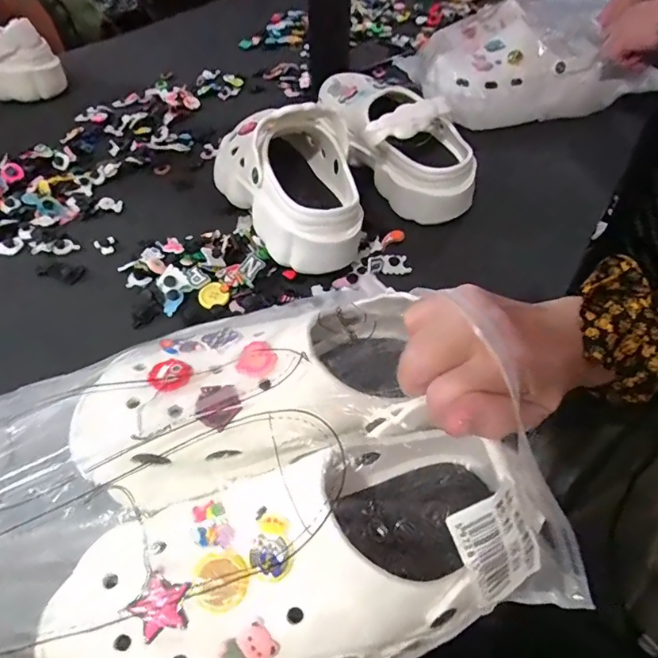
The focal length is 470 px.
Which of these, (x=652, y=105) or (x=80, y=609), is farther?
(x=652, y=105)

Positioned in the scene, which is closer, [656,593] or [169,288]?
[169,288]

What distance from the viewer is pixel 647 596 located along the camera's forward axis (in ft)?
1.852

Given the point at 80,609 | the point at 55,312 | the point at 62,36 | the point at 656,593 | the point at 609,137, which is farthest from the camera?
the point at 62,36

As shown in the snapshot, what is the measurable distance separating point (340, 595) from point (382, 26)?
3.828 feet

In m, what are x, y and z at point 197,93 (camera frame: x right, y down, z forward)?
(-0.220, -0.396, 0.787)

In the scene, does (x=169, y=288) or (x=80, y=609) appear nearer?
(x=80, y=609)

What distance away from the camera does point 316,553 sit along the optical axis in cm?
21.2

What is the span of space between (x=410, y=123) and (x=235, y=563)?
0.434 metres

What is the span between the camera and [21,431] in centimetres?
25.5

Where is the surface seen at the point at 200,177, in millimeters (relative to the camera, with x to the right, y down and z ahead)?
(-172, -203, 627)

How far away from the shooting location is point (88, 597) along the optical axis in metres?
0.211

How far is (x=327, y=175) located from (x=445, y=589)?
41.8 cm

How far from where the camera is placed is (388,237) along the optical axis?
20.70 inches

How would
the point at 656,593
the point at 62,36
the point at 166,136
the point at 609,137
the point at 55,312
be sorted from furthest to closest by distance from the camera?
1. the point at 62,36
2. the point at 609,137
3. the point at 166,136
4. the point at 656,593
5. the point at 55,312

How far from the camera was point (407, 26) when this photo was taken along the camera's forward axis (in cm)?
107.0

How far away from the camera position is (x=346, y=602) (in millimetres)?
210

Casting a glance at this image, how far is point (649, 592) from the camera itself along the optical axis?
0.567 m

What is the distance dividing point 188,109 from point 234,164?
0.968 ft

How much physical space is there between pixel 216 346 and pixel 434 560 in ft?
0.576

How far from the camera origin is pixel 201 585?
213 millimetres

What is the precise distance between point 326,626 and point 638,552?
567 millimetres

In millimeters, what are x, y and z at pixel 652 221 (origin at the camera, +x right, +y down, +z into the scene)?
(579, -192, 840)
